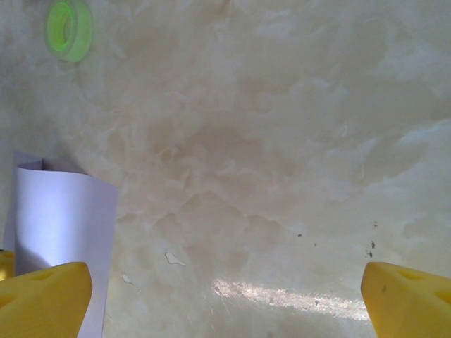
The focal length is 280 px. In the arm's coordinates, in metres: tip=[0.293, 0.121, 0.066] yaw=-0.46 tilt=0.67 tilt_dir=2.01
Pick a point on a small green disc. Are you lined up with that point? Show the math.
Small green disc: pixel (68, 29)
Going straight down, the gripper lands at: (285, 236)
Gap right in the picture ≈ -0.171 m
Gap up in the picture ≈ 0.141 m
Picture right, in the arm's axes = (cos(yaw), sin(yaw)) = (cos(-0.46), sin(-0.46)) = (0.896, -0.444)
Picture up, in the arm's axes = (-sin(yaw), cos(yaw)) = (0.444, 0.896)
Move = gap right × picture right + gap up × picture up = -0.171 × (0.896, -0.444) + 0.141 × (0.444, 0.896) = (-0.091, 0.202) m
Goal = tip + move = (0.293, 0.121) + (-0.091, 0.202) = (0.202, 0.323) m
Length of the move = √((-0.091)² + 0.202²) = 0.222 m
Lined up (within 0.02 m)? 0.222 ≥ 0.02, so no
